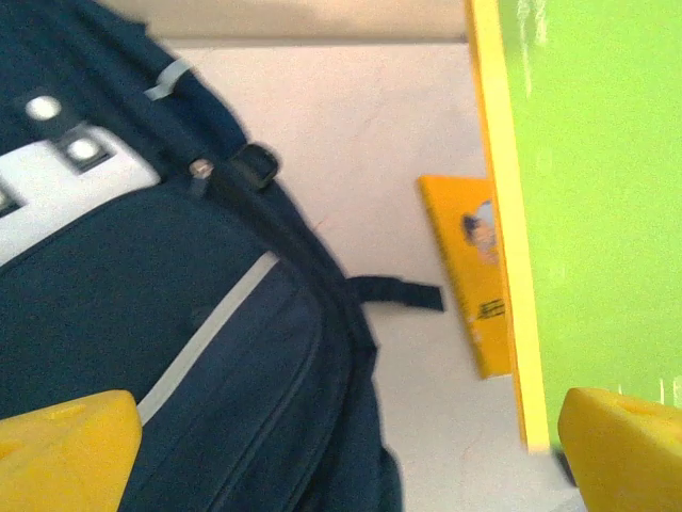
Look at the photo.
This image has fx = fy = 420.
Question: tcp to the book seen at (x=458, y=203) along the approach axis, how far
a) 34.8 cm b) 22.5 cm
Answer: a

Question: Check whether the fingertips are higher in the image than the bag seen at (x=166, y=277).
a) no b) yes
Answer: a

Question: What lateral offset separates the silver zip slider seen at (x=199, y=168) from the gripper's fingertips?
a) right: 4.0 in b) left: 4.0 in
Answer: b

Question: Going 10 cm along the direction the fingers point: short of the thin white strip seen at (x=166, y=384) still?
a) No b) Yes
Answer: a

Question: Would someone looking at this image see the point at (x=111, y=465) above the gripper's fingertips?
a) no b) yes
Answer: a

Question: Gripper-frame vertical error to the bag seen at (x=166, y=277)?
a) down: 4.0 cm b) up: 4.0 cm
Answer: a

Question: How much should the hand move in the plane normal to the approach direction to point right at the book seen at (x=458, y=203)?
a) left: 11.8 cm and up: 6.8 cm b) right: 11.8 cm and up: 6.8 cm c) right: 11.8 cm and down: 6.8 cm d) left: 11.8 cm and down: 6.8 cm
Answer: c

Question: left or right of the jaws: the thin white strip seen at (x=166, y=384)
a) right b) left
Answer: b

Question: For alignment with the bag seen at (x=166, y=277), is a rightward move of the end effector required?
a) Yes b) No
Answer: b

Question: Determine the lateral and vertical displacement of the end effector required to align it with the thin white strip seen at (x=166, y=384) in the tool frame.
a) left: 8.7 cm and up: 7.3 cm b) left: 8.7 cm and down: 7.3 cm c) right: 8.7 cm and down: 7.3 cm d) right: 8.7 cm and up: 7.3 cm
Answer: b

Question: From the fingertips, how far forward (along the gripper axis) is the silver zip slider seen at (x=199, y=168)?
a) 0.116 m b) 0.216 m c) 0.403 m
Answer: b

